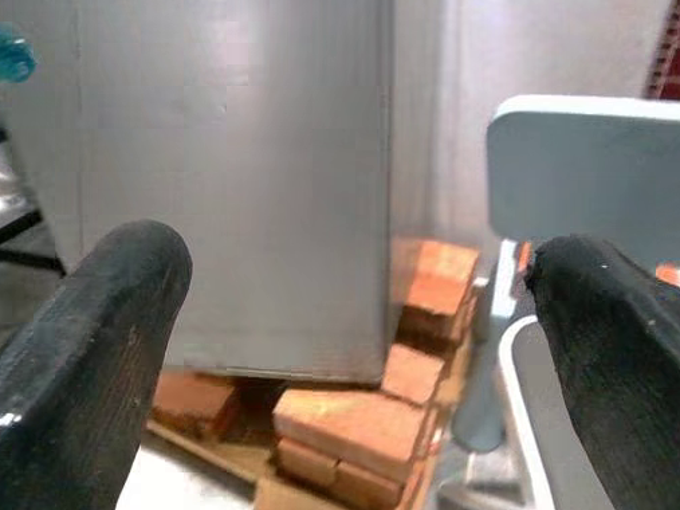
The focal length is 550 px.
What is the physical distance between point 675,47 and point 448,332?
1.749 ft

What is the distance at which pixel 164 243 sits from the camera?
9.0cm

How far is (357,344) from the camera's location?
0.691 meters

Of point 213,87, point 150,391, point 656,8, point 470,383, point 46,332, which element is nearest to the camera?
point 46,332

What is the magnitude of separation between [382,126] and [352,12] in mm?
103

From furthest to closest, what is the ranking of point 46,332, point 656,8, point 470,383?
point 470,383, point 656,8, point 46,332

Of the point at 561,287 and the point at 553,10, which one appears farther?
the point at 553,10

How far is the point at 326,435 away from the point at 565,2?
0.723m

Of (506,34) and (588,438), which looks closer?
(588,438)

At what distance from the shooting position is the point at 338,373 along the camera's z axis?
2.412ft

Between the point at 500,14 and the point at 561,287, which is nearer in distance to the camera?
the point at 561,287

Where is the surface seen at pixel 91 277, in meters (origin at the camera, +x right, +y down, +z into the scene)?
(-0.035, 0.003, 0.074)

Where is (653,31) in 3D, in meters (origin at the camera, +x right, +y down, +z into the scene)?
(0.450, -0.321, 0.774)

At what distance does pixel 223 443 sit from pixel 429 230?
0.570 meters

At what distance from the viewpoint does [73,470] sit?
2.43 inches

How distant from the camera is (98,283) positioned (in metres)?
0.072

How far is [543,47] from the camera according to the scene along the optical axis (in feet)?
2.736

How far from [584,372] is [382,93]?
1.337ft

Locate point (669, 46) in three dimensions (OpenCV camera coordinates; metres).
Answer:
(0.440, -0.279, 0.721)

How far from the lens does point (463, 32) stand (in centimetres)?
85.8

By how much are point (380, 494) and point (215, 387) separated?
358 millimetres

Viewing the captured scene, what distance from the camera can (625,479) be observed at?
0.077 metres

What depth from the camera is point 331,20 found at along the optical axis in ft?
1.400
